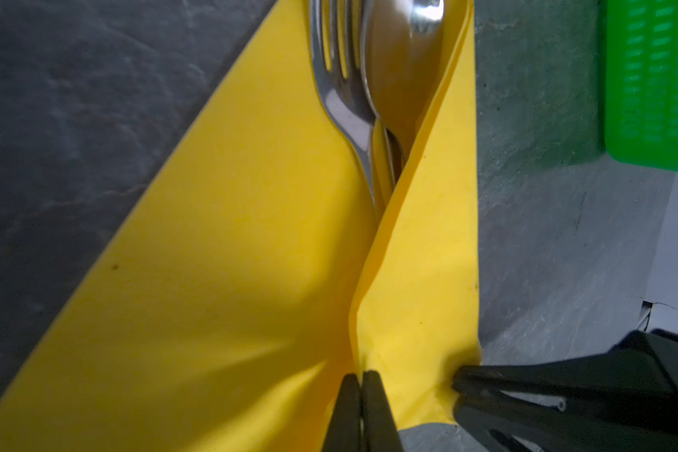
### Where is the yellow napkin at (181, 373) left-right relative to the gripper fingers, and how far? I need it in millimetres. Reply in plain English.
The lateral offset of the yellow napkin at (181, 373) from the gripper fingertips is 51 mm to the left.

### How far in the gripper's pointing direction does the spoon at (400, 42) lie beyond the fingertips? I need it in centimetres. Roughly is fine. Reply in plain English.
Measured along the approach axis, the fingertips are short of the spoon at (400, 42) by 4 cm.

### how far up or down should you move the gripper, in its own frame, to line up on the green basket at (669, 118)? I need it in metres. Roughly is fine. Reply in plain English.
The up/down move of the end effector in its own frame that lines it up with the green basket at (669, 118) is 0.07 m up.

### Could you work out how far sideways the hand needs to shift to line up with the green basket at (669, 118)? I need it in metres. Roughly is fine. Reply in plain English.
The left-right offset of the green basket at (669, 118) with respect to the end effector is 0.21 m to the right.

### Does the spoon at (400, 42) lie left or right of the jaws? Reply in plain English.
With respect to the fingers, the spoon at (400, 42) is located on the right.

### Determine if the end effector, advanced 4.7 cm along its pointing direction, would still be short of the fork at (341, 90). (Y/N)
N

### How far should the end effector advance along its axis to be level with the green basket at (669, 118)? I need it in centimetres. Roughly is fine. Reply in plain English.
To be level with the green basket at (669, 118), the gripper must still advance 12 cm.

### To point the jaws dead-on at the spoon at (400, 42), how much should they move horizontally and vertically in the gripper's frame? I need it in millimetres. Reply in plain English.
In gripper coordinates, pointing the fingers straight at the spoon at (400, 42) calls for a shift of 16 mm to the right and 101 mm up.

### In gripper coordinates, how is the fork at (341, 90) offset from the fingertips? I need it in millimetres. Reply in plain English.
The TCP reaches the fork at (341, 90) after a tool-frame translation of 3 mm to the left, 88 mm up and 36 mm forward.

